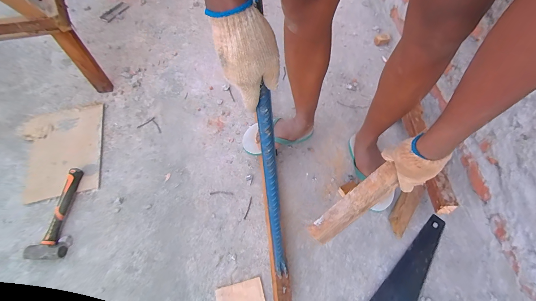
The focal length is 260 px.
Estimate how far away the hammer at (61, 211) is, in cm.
79.8
